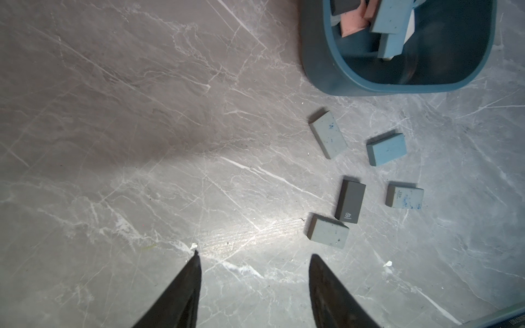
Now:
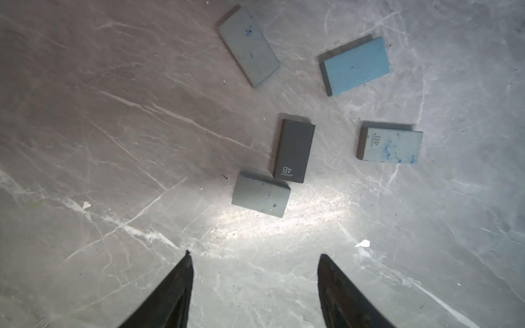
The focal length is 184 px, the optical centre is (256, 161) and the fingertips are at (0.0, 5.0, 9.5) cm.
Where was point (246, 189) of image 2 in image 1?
[321, 228]
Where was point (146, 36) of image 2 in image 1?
[260, 121]
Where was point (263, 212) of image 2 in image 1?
[330, 245]
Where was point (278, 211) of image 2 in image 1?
[341, 244]
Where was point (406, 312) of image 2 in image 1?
[413, 312]
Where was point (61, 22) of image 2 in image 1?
[199, 107]
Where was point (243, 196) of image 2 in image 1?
[318, 234]
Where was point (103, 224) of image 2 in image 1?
[205, 261]
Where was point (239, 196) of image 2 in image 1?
[316, 234]
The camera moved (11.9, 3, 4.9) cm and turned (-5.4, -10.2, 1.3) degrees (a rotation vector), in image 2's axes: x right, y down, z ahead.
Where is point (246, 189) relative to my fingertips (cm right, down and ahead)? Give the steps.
In image 1: (321, 228)
Lens distortion: small
With the camera's turn undone = (321, 228) rotated by (5.4, 10.2, -1.3) degrees = (360, 212)
Parallax in x = 360 − 246 = 114 px
Pixels from centre = 360 − 256 = 104 px
Depth = (focal length × move right − pixels from centre × move ahead) / parallax = (184 × 11.9 − 104 × 4.9) / 114 = (2189.6 − 509.6) / 114 = 1680 / 114 = 14.7 cm
Right of the camera = (x − centre x) × depth / focal length = (246 − 256) × 14.7 / 184 = -0.8 cm
Down from the camera = (y − centre y) × depth / focal length = (189 − 161) × 14.7 / 184 = 2.2 cm
Offset = (right, down, depth) − fingertips = (-0.8, 2.2, 14.7) − (0.0, 5.0, 9.5) = (-0.8, -2.8, 5.2) cm
Between the fingers? no
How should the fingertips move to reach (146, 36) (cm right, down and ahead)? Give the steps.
In image 1: (260, 121)
Lens distortion: small
With the camera's turn undone = (260, 121) rotated by (5.4, 10.2, -1.3) degrees = (293, 101)
Parallax in x = 293 − 146 = 147 px
Pixels from centre = 293 − 256 = 37 px
Depth = (focal length × move right − pixels from centre × move ahead) / parallax = (184 × 11.9 − 37 × 4.9) / 147 = (2189.6 − 181.3) / 147 = 2008.3 / 147 = 13.7 cm
Right of the camera ≈ -8.2 cm
Down from the camera ≈ -8.7 cm
Offset = (right, down, depth) − fingertips = (-8.2, -8.7, 13.7) − (0.0, 5.0, 9.5) = (-8.2, -13.7, 4.2) cm
Between the fingers? no
